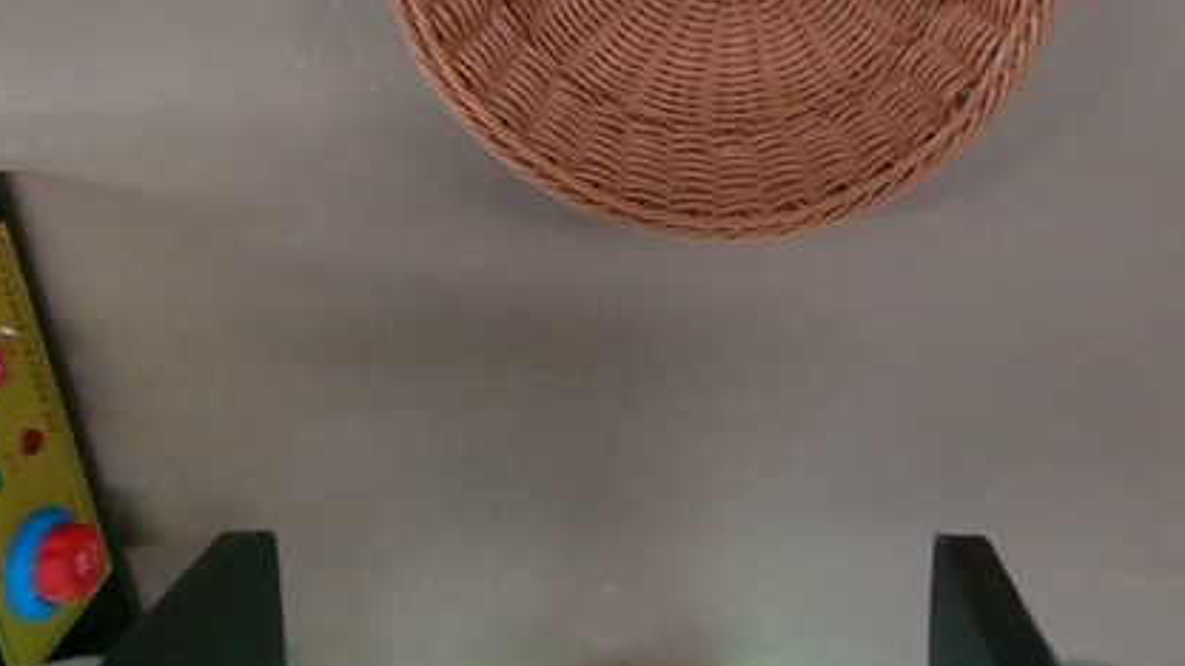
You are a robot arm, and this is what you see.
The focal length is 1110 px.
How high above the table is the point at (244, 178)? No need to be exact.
About 0 in.

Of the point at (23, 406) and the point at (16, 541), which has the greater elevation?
The point at (16, 541).

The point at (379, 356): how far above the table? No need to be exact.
About 0 in.

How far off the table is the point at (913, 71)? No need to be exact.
About 1 in.

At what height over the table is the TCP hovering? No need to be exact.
About 15 in.

